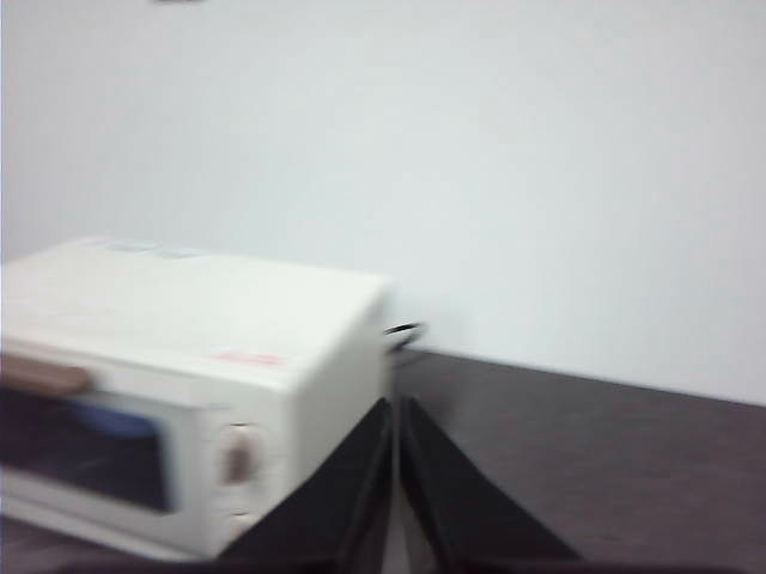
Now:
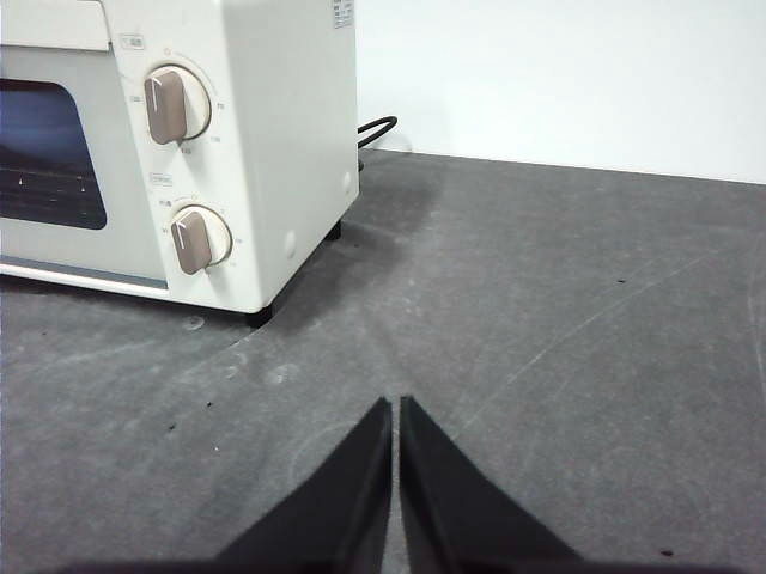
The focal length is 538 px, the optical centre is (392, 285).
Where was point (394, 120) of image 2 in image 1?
[423, 325]
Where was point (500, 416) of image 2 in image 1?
out of view
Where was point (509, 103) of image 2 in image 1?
[523, 318]
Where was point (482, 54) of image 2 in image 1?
[499, 278]
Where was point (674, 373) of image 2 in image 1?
out of view
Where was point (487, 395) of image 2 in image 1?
out of view
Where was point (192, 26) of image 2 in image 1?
[261, 406]
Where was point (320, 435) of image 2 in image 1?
out of view
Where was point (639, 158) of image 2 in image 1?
[646, 374]
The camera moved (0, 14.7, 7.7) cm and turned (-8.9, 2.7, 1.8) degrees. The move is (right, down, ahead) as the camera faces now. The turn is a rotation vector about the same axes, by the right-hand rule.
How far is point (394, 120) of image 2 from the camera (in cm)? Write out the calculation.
In image 1: (423, 325)
Lens distortion: small
With the camera's turn undone = (423, 325) rotated by (8.9, -2.7, -1.8) degrees = (398, 241)
Shift in y = 241 - 120 = 121 px
Pixels from centre = 241 - 285 = -44 px
Depth = (focal length · move down - pixels from centre · move ahead) / shift = (538 · 14.7 - (-44) · 7.7) / 121 = (7908.6 - (-338.8)) / 121 = 8247.4 / 121 = 68.2 cm
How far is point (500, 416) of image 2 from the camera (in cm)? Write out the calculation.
In image 1: out of view, so can't triangulate
Depth ≈ 30.0 cm
